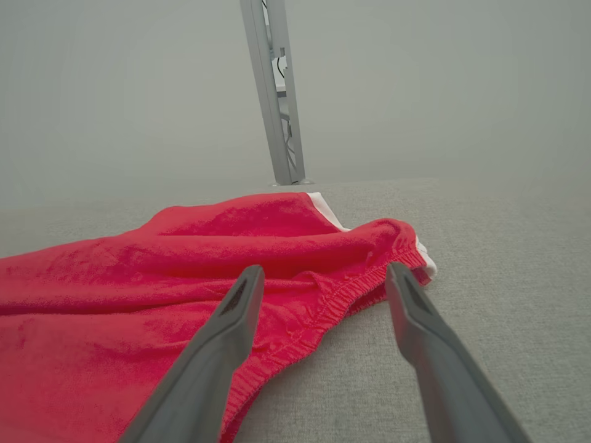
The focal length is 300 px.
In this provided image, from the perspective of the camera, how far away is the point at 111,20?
57.4cm

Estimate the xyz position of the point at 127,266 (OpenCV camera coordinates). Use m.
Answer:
(-0.114, 0.031, 0.213)

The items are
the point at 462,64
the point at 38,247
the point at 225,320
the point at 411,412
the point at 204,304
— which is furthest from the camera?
the point at 462,64

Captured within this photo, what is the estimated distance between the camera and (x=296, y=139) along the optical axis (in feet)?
2.187

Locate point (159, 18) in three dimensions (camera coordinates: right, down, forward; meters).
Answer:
(-0.235, -0.353, 0.567)

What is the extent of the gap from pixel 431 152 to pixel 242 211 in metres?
0.531

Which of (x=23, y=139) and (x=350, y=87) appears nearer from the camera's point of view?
(x=350, y=87)

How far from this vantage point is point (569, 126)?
573mm

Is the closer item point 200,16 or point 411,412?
point 411,412

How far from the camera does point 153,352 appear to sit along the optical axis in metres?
0.172

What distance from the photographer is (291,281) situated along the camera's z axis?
0.679ft

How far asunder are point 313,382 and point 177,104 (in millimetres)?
628

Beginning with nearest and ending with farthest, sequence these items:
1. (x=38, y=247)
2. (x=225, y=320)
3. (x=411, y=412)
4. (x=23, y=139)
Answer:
(x=225, y=320), (x=411, y=412), (x=38, y=247), (x=23, y=139)

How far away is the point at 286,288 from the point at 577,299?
0.199 meters

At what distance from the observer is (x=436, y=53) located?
0.547 m

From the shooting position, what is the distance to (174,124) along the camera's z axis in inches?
26.16

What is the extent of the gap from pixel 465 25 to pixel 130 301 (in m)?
0.643

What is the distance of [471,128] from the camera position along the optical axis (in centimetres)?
60.5

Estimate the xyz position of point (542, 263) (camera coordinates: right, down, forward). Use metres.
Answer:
(0.194, 0.032, 0.218)

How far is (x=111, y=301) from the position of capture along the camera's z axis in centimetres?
19.7

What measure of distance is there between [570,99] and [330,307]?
0.691 m

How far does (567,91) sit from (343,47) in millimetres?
438

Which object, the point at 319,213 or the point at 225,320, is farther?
the point at 319,213
